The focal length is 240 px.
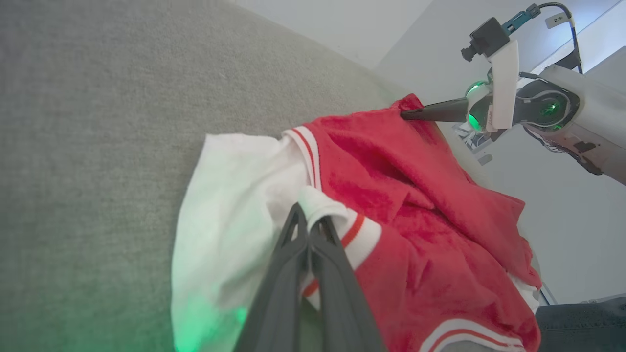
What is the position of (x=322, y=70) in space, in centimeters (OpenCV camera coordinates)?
(1.1, -10.6, 25.7)

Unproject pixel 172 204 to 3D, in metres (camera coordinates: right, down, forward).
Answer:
(-0.057, 0.014, 0.098)

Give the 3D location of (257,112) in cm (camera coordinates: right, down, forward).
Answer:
(-3.6, -3.7, 15.7)

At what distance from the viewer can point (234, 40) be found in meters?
0.196

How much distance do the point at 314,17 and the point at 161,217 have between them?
0.474m

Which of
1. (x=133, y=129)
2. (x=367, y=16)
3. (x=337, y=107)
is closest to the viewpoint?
(x=133, y=129)

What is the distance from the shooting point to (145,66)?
129 millimetres

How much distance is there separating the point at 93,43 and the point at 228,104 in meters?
0.073

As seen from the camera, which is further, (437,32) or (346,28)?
(437,32)

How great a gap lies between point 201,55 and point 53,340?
0.160 m

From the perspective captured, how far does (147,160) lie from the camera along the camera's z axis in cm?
10.2

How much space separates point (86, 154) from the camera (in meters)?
0.090

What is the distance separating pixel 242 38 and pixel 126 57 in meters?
0.103

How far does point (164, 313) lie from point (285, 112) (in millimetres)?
134

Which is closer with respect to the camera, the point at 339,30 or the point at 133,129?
the point at 133,129

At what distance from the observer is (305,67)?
0.785ft

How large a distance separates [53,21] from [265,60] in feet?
0.428

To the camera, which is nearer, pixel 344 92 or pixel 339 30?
pixel 344 92

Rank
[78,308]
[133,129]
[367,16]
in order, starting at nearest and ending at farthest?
1. [78,308]
2. [133,129]
3. [367,16]

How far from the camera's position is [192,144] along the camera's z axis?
11.8cm

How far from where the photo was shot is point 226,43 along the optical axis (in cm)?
18.5

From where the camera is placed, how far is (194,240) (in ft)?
0.296

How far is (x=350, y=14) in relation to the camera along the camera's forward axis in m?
0.476
